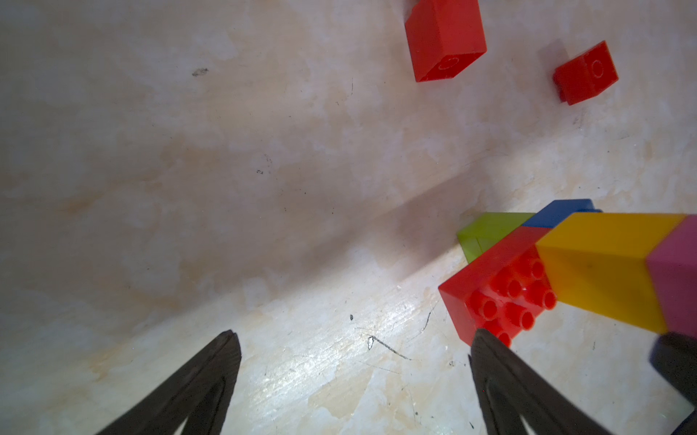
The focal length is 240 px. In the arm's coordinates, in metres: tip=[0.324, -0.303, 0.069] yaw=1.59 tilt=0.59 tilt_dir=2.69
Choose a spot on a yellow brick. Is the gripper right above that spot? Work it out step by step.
Yellow brick: pixel (594, 251)
Where the gripper would land: (325, 300)
Offset right in the image ~ 0.096 m
Offset up in the image ~ 0.033 m
Image right, in the arm's axes = (cos(yaw), sin(yaw)) = (cos(1.59), sin(1.59)) = (-0.019, 1.000)
Image up, in the arm's axes = (-sin(yaw), cos(yaw)) = (-1.000, -0.019)
Move = offset right * image right + offset up * image up = 0.096 * (-0.019, 1.000) + 0.033 * (-1.000, -0.019) = (-0.035, 0.095) m
New position = tip + move = (0.324, -0.303) + (-0.035, 0.095) = (0.289, -0.208) m
Distance to move = sqrt((-0.035)**2 + 0.095**2) = 0.101 m
Lined up (within 0.02 m)? 0.101 >= 0.02, so no
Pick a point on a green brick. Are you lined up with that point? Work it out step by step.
Green brick: pixel (492, 225)
Where the gripper would land: (325, 300)
Offset right in the image ~ 0.111 m
Offset up in the image ~ 0.042 m
Image right, in the arm's axes = (cos(yaw), sin(yaw)) = (cos(1.59), sin(1.59)) = (-0.019, 1.000)
Image up, in the arm's axes = (-sin(yaw), cos(yaw)) = (-1.000, -0.019)
Move = offset right * image right + offset up * image up = 0.111 * (-0.019, 1.000) + 0.042 * (-1.000, -0.019) = (-0.044, 0.110) m
New position = tip + move = (0.324, -0.303) + (-0.044, 0.110) = (0.280, -0.193) m
Distance to move = sqrt((-0.044)**2 + 0.110**2) = 0.118 m
Lined up (within 0.02 m)? 0.118 >= 0.02, so no
